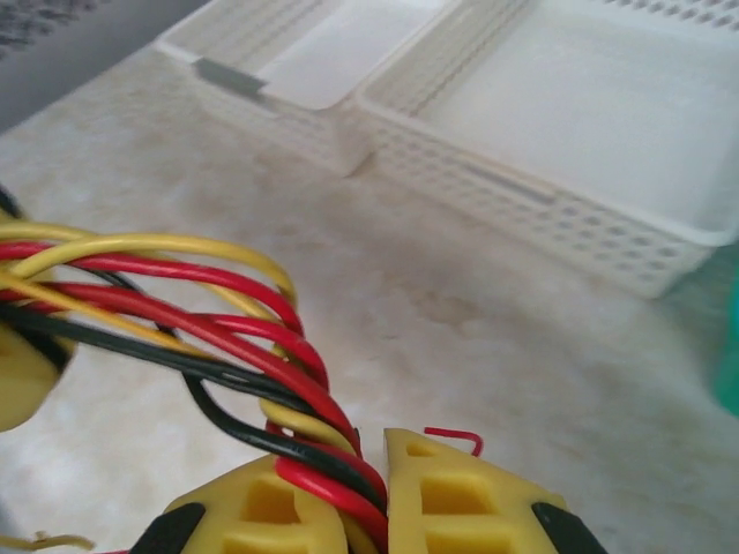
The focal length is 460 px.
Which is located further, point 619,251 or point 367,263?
point 367,263

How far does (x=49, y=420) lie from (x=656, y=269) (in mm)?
409

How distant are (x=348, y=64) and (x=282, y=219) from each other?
0.215 meters

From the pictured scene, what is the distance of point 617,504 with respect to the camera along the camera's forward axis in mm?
243

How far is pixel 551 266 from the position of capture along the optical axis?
1.071 feet

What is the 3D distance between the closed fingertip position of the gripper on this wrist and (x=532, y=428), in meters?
0.208

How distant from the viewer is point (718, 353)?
280 mm

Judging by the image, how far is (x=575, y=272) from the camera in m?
0.321

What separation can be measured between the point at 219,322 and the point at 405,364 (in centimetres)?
23.5

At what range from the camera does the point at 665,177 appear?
0.353 metres

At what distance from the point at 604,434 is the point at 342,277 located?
199 mm

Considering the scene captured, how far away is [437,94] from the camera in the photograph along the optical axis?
0.418 metres

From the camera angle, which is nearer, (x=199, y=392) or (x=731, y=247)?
(x=199, y=392)

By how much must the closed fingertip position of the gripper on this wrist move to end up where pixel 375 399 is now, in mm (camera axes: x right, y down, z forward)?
(3, 40, 196)

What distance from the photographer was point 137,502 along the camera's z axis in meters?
0.272

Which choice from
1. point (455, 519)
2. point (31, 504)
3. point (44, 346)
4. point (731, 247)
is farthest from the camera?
point (731, 247)

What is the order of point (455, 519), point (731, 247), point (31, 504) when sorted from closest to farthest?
point (455, 519), point (31, 504), point (731, 247)

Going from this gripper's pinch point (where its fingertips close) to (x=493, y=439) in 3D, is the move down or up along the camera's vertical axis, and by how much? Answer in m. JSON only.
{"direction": "down", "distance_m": 0.058}

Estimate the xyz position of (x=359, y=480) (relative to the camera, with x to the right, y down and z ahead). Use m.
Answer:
(-0.002, 0.031, 0.070)

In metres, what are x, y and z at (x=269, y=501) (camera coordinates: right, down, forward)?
(-0.016, 0.034, 0.070)

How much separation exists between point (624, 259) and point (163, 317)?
0.289 m

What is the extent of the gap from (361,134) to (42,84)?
451 mm

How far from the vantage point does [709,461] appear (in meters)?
0.249

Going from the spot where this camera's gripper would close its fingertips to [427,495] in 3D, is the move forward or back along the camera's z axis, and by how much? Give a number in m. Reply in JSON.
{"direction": "back", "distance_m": 0.023}

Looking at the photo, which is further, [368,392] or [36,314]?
[368,392]

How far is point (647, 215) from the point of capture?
0.245 m

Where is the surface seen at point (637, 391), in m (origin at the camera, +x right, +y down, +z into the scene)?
(0.163, 0.067, 0.273)
